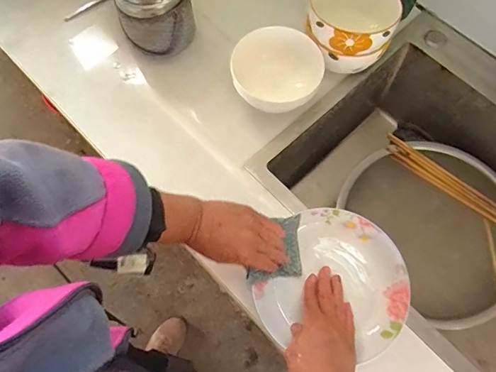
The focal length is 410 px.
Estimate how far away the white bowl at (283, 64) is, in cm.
62.6
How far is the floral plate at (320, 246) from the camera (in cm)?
53.8
